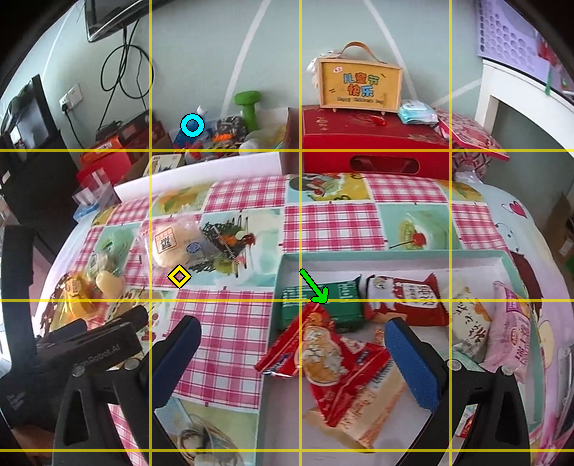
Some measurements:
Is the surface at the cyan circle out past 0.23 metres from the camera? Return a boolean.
True
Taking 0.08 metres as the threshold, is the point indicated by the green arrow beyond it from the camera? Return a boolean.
True
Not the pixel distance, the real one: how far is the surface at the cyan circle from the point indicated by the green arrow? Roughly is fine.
It's about 0.59 metres.
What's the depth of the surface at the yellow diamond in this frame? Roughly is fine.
0.26 metres from the camera.
